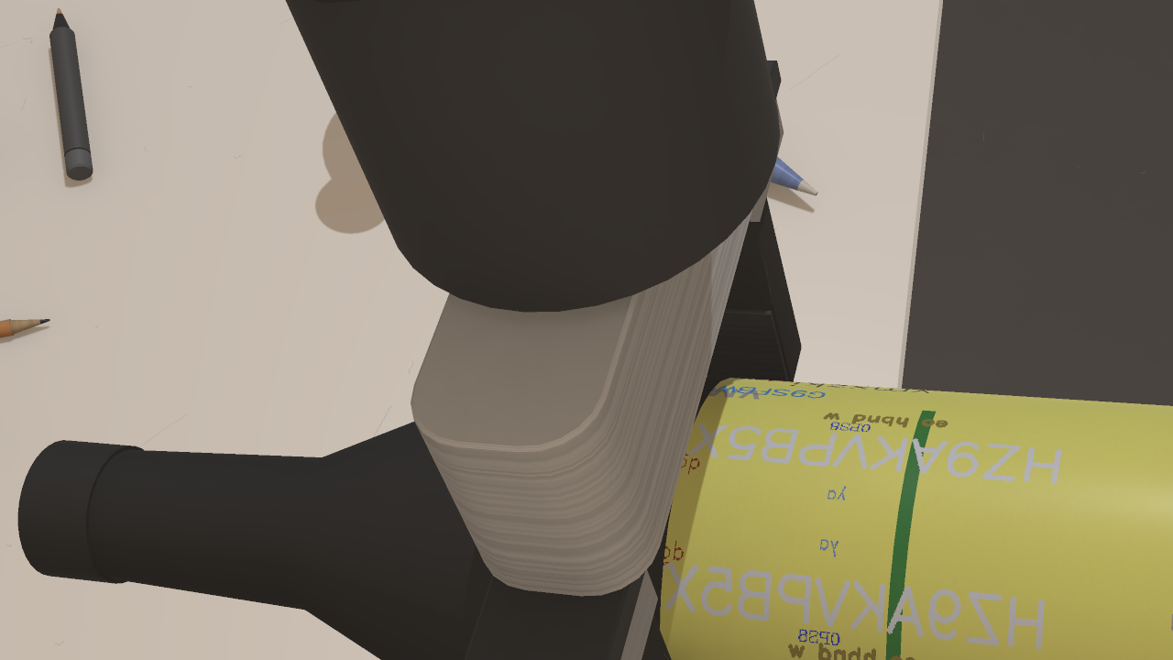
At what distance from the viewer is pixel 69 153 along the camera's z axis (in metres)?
0.903

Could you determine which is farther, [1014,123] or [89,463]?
[1014,123]

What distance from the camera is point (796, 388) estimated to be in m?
0.363

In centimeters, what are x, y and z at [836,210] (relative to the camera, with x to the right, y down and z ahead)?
(11.5, -5.5, 89.3)

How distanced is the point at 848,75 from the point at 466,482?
699 mm

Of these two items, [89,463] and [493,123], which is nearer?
[493,123]

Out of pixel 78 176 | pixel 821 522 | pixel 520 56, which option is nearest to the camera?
pixel 520 56

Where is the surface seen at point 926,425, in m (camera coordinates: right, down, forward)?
(0.060, 0.017, 0.343)

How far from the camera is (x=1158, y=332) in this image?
5.474 feet

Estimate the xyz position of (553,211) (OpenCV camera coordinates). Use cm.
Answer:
(-0.4, -1.6, 25.5)

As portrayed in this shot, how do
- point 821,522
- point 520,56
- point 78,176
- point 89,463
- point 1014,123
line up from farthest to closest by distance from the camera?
point 1014,123 > point 78,176 > point 89,463 > point 821,522 > point 520,56

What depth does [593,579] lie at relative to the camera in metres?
0.284

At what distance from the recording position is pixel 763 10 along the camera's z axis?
0.964 m

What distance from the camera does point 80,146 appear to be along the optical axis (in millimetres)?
905

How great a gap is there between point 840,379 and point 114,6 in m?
0.415

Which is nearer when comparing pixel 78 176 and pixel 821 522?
pixel 821 522

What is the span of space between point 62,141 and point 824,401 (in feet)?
2.086

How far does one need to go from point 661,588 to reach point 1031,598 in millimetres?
64

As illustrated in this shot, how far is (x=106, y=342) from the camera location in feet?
2.809

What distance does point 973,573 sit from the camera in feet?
1.059

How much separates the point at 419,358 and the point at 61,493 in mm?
442

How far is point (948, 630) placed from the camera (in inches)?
12.71
